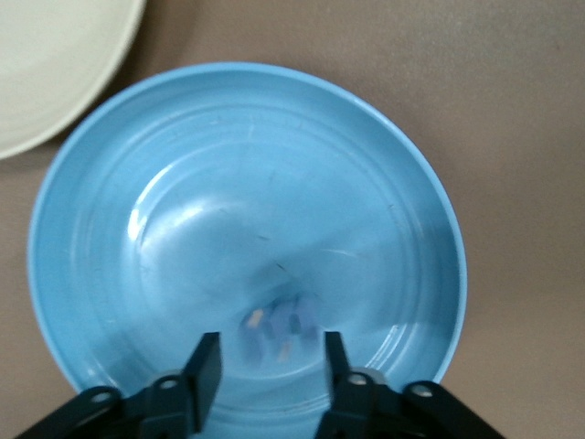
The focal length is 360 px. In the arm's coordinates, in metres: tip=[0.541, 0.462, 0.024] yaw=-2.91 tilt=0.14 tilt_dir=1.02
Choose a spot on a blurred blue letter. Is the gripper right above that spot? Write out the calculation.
Blurred blue letter: at (279, 332)
Spot straight below the gripper: (277, 326)
Error right in the image ≈ 0.000 m
Error up in the image ≈ -0.004 m
Image right, in the arm's axes = (cos(yaw), sin(yaw)) = (cos(-2.91), sin(-2.91)) = (-0.973, -0.230)
Image up, in the arm's axes = (-sin(yaw), cos(yaw)) = (0.230, -0.973)
Move = error right × image right + error up × image up = 0.000 × (-0.973, -0.230) + (-0.004) × (0.230, -0.973) = (-0.001, 0.004) m
New position = tip + move = (0.541, 0.462) + (-0.001, 0.004) = (0.540, 0.466) m
Distance to move = √((-0.001)² + 0.004²) = 0.004 m
Lined up (within 0.02 m)? 0.004 < 0.02, so yes
